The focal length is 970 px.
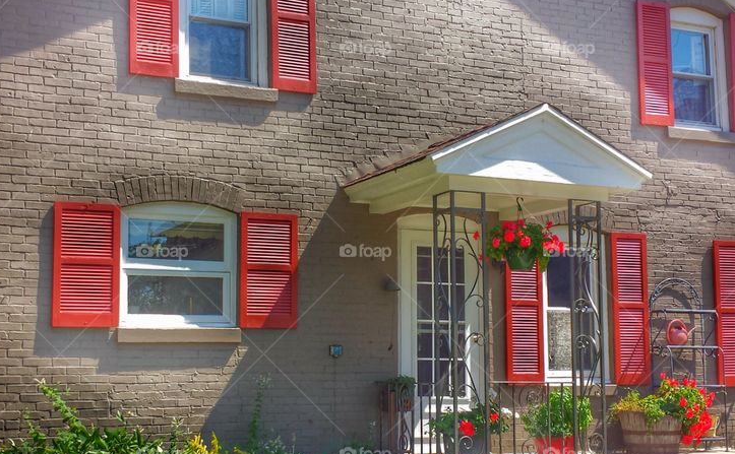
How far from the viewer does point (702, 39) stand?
41.3ft

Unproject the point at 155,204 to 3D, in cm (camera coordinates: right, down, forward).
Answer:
(-206, -22, 936)

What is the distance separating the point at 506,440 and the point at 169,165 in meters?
4.67

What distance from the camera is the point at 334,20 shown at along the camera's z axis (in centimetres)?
1039

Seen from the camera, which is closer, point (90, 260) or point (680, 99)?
point (90, 260)

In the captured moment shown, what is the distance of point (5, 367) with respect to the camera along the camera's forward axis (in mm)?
8489

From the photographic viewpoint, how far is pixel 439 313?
9564 mm

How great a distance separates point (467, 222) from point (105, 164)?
3.98 m

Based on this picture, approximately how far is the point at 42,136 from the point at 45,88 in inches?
18.0

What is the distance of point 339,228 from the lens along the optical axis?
1004cm

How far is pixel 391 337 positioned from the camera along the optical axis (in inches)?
399

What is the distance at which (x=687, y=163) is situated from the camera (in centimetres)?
1202

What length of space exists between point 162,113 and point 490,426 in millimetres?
4324

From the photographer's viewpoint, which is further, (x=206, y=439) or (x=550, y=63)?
(x=550, y=63)

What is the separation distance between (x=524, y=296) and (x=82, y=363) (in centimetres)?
485

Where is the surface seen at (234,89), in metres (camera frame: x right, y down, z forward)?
(-1.34, -1.38, 9.75)

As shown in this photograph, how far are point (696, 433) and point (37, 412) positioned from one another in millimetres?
6750

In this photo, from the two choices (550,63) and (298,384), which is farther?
(550,63)

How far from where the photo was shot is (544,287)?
1111cm

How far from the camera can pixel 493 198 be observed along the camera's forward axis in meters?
10.4

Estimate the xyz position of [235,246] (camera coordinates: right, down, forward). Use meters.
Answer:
(-1.32, 0.19, 9.67)
